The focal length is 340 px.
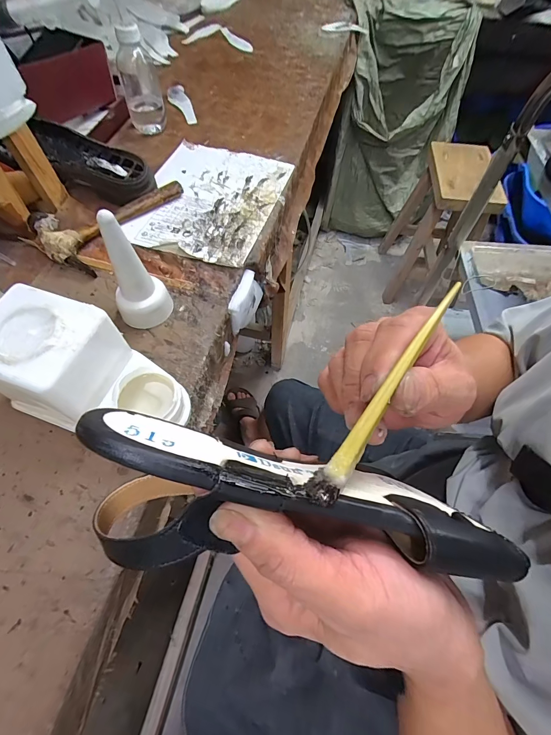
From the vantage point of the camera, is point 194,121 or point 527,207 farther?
point 527,207

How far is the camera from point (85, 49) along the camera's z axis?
0.679 meters

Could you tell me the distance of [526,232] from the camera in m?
1.193

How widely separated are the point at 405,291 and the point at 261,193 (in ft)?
2.933

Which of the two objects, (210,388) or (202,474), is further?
(210,388)

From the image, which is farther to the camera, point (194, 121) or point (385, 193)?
point (385, 193)

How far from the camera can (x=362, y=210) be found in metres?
1.411

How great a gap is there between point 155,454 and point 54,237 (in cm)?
53.0

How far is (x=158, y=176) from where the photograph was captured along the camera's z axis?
62.9 cm

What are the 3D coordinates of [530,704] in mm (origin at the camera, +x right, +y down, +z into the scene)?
(143, 189, 190)

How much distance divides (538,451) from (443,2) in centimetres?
148.4

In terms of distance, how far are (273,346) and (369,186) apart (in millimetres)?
795

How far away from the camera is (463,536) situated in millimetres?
144

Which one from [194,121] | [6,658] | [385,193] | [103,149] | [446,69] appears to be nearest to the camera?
[6,658]

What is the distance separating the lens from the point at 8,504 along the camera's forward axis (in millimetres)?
355

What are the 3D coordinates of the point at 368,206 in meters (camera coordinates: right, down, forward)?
(0.381, -0.661, 1.392)

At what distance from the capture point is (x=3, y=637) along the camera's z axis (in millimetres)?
300

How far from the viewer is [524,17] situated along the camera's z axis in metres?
0.995

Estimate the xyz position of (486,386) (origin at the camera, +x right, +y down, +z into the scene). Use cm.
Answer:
(19.9, 1.8, 31.9)

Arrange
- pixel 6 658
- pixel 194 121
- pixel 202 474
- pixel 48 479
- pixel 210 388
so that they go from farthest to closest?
pixel 194 121 → pixel 210 388 → pixel 48 479 → pixel 6 658 → pixel 202 474

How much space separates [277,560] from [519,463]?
22.3 cm

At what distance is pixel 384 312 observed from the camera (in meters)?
1.351

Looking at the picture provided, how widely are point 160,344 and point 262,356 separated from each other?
0.788 m
